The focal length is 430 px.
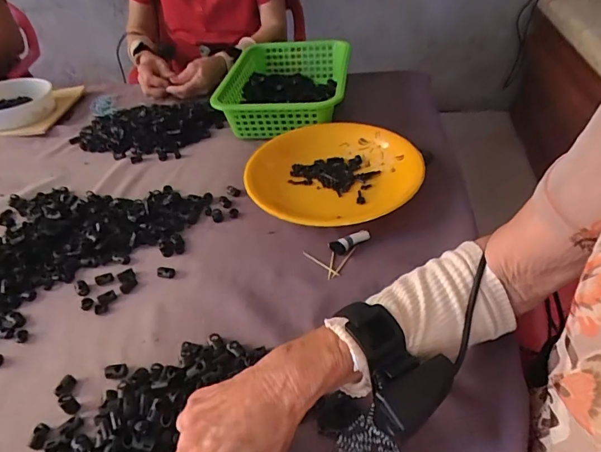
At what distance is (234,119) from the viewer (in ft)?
2.327

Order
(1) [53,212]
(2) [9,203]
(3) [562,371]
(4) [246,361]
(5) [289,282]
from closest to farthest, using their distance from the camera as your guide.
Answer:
(3) [562,371], (4) [246,361], (5) [289,282], (1) [53,212], (2) [9,203]

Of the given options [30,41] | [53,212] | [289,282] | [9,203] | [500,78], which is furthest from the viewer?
[500,78]

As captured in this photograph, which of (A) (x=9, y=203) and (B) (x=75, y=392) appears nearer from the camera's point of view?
(B) (x=75, y=392)

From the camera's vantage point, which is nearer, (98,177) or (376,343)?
(376,343)

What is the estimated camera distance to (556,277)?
0.324 meters

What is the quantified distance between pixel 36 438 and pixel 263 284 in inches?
9.92

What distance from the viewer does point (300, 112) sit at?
2.238ft

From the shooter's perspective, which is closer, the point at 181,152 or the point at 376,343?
the point at 376,343

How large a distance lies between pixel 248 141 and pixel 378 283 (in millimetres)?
387

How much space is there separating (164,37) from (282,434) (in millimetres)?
1121

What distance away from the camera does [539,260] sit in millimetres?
309

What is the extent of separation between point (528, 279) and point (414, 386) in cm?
12.2

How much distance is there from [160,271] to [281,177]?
0.224 m

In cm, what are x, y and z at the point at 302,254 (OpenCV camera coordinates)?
(0.2, 3.5, 52.1)

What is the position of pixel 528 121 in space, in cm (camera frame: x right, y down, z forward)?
(83.6, -38.4, 156.4)

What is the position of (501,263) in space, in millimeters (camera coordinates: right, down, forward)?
(158, 29, 335)

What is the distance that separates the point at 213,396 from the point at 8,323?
1.021 ft

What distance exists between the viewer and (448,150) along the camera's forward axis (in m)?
0.705

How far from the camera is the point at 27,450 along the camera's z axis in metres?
0.370

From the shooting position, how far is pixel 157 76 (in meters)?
0.879

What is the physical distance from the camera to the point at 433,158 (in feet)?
2.177

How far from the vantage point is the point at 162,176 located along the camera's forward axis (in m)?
0.701
